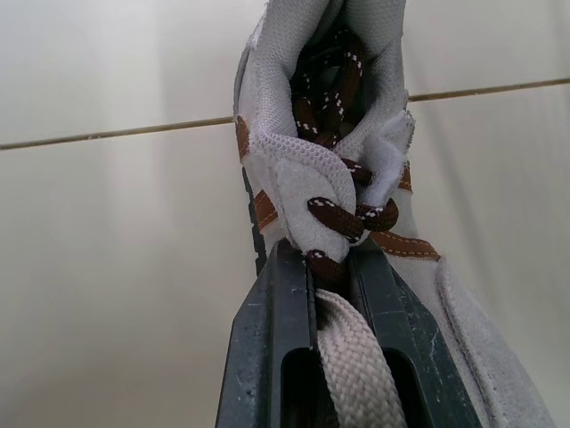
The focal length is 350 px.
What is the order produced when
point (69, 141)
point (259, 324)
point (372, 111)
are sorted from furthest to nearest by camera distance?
point (69, 141)
point (372, 111)
point (259, 324)

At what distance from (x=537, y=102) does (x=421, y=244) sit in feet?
0.509

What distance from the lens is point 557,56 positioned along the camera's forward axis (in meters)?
0.201

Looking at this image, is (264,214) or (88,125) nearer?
(264,214)

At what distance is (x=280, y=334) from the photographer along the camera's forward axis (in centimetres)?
6.0

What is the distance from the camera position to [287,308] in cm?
6.5

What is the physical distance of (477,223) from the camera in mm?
180

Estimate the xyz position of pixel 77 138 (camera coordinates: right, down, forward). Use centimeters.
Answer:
(-10.7, -3.8, 17.8)

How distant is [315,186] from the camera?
75mm

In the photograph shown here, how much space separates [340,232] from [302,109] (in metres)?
0.037

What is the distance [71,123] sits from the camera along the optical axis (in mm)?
178

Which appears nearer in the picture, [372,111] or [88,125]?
[372,111]

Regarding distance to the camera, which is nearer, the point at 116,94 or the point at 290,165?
the point at 290,165

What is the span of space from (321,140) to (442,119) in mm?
132

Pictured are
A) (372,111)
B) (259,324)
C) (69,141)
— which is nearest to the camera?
(259,324)

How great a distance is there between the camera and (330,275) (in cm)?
7.4

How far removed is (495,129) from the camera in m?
0.192

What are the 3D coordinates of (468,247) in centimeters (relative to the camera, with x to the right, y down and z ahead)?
(9.2, 1.7, 17.7)

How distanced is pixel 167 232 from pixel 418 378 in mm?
138

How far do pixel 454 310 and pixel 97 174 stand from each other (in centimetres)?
16.8

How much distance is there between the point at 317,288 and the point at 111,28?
0.638ft

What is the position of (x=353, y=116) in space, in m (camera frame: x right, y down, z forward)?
(0.019, -0.027, 0.098)

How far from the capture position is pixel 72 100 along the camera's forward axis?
0.593ft
